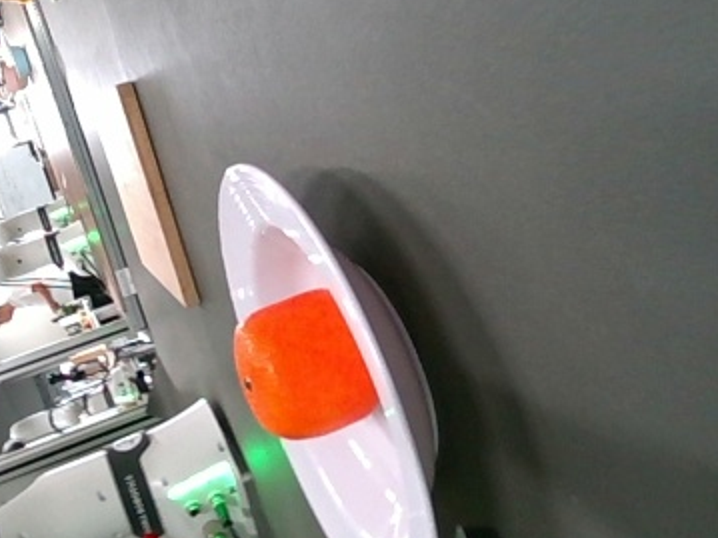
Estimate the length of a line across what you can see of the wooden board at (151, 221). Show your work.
Actual size ≈ 21.0 cm
Edge pixels: (117, 111), (174, 296)
Size in pixels = √((174 − 117)² + (296 − 111)²) = 194 px
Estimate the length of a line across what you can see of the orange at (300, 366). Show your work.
Actual size ≈ 6.1 cm
Edge pixels: (276, 305), (327, 433)
Size in pixels = √((327 − 276)² + (433 − 305)²) = 138 px
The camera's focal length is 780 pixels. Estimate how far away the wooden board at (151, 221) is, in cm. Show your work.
Distance from the camera = focal length × actual size ÷ size in pixels = 780 × 21.0 ÷ 194 = 84.4 cm
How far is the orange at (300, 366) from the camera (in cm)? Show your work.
Distance from the camera = focal length × actual size ÷ size in pixels = 780 × 6.1 ÷ 138 = 34.5 cm
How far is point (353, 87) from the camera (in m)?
0.29
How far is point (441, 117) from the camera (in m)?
0.24
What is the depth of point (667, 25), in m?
0.15
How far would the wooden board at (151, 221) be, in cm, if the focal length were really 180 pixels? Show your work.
Distance from the camera = focal length × actual size ÷ size in pixels = 180 × 21.0 ÷ 194 = 19.5 cm
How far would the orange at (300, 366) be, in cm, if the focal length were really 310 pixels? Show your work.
Distance from the camera = focal length × actual size ÷ size in pixels = 310 × 6.1 ÷ 138 = 13.7 cm
